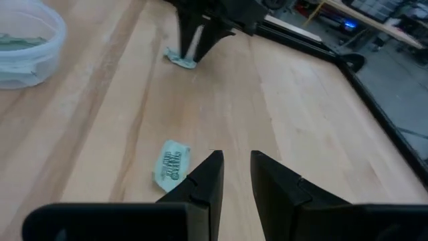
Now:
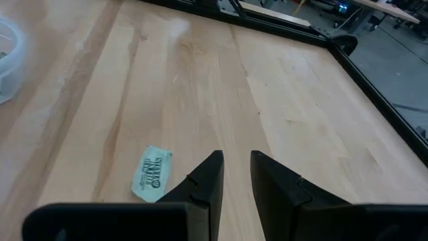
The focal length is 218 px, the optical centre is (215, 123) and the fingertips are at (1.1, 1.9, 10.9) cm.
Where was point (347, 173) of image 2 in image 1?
[350, 184]
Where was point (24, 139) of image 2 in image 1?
[55, 121]
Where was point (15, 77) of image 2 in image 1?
[51, 61]
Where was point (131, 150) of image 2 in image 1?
[152, 142]
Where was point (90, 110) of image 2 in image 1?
[116, 100]
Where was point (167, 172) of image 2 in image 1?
[185, 166]
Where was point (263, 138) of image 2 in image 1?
[274, 143]
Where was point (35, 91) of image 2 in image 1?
[66, 76]
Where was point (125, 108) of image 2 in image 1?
[147, 102]
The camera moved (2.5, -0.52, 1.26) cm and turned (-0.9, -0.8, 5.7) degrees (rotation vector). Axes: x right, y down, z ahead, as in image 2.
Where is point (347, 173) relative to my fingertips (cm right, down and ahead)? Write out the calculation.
In image 1: (350, 184)
Lens distortion: small
Corrected for the turn = (350, 184) rotated by (0.9, 0.8, -5.7) degrees = (359, 167)
Shift in x = 359 - 347 = 12 px
Pixels from centre = 359 - 215 = 144 px
Depth = (focal length * move right - pixels from centre * move ahead) / shift = (218 * 2.5 - 144 * 1.26) / 12 = (545 - 181.44) / 12 = 363.56 / 12 = 30.3 cm
Right of the camera: about 18.6 cm
Down from the camera: about 7.1 cm
From the fingertips = (right, down, depth) - fingertips = (18.6, 7.1, 30.3) - (1.1, 1.9, 10.9) = (17.5, 5.2, 19.4) cm
Between the fingers? no
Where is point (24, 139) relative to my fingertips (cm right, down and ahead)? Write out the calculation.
In image 1: (55, 121)
Lens distortion: small
Corrected for the turn = (55, 121) rotated by (0.9, 0.8, -5.7) degrees = (60, 133)
Shift in x = 60 - 24 = 36 px
Pixels from centre = 60 - 215 = -155 px
Depth = (focal length * move right - pixels from centre * move ahead) / shift = (218 * 2.5 - (-155) * 1.26) / 36 = (545 - (-195.3)) / 36 = 740.3 / 36 = 20.6 cm
Right of the camera: about -18.3 cm
Down from the camera: about 1.6 cm
From the fingertips = (right, down, depth) - fingertips = (-18.3, 1.6, 20.6) - (1.1, 1.9, 10.9) = (-19.4, -0.3, 9.7) cm
Between the fingers? no
